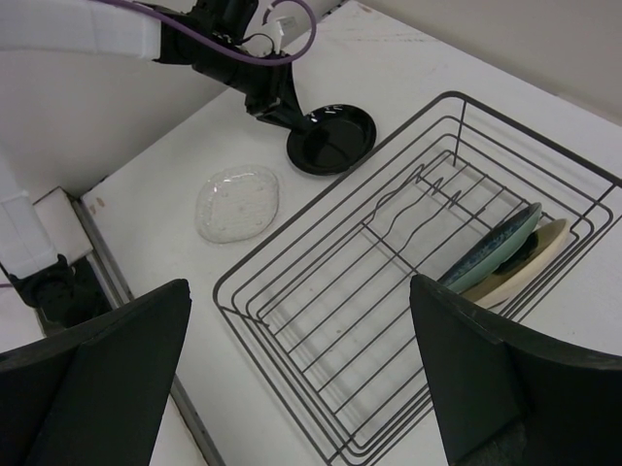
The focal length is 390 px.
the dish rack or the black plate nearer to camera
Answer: the dish rack
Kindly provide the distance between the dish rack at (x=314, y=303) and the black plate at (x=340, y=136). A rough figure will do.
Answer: 29 cm
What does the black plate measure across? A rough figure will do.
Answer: 14 cm
